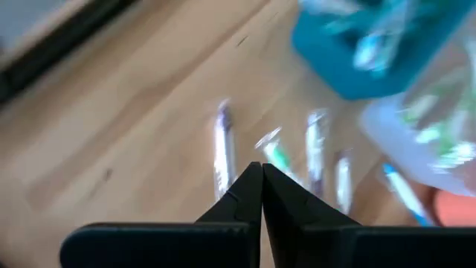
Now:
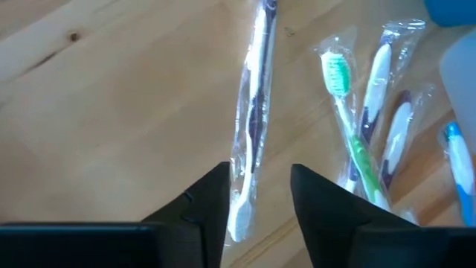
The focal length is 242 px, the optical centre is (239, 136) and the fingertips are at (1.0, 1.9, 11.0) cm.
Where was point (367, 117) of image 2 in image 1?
[313, 178]
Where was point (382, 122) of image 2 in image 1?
[327, 178]
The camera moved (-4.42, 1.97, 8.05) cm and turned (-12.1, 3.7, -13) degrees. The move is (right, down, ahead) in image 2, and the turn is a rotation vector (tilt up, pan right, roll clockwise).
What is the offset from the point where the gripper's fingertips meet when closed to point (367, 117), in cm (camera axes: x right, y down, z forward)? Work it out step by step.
In image 1: (313, 178)
Lens distortion: small
With the camera's turn undone = (313, 178) rotated by (12.1, -3.7, 13) degrees = (290, 140)
Parallax in x = 290 - 367 = -77 px
Pixels from centre = 290 - 239 = 51 px
Depth = (focal length × move right - pixels from centre × move ahead) / parallax = (242 × (-4.42) - 51 × 8.05) / (-77) = (-1069.64 - 410.55) / (-77) = -1480.19 / (-77) = 19.2 cm
Right of the camera = (x - centre x) × depth / focal length = (367 - 239) × 19.2 / 242 = 10.2 cm
Down from the camera = (y - centre y) × depth / focal length = (117 - 136) × 19.2 / 242 = -1.5 cm
Offset = (right, down, depth) - fingertips = (10.2, -1.5, 19.2) - (1.0, 1.9, 11.0) = (9.2, -3.4, 8.2) cm
Between the fingers? no
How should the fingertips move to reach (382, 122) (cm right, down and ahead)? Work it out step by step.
In image 1: (327, 178)
Lens distortion: small
With the camera's turn undone = (327, 178) rotated by (12.1, -3.7, 13) degrees = (303, 143)
Parallax in x = 303 - 382 = -79 px
Pixels from centre = 303 - 239 = 64 px
Depth = (focal length × move right - pixels from centre × move ahead) / parallax = (242 × (-4.42) - 64 × 8.05) / (-79) = (-1069.64 - 515.2) / (-79) = -1584.84 / (-79) = 20.1 cm
Right of the camera ≈ 12.1 cm
Down from the camera ≈ -1.1 cm
Offset = (right, down, depth) - fingertips = (12.1, -1.1, 20.1) - (1.0, 1.9, 11.0) = (11.1, -3.0, 9.1) cm
Between the fingers? no
